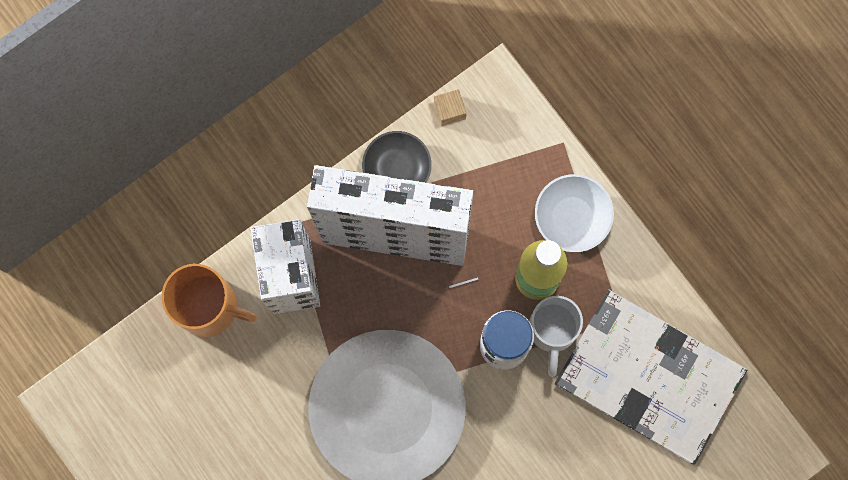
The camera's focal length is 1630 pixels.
[request] Tell me the distance from the viewpoint to the box @ (285,266). (in cm)
[reply] 205 centimetres
[request] Report the depth value at the plate @ (387,407). (in cm)
[reply] 218 centimetres
[request] Which has more distance from the camera: the bowl @ (574,212) or the spot at pixel (747,294)?
[reply] the spot at pixel (747,294)
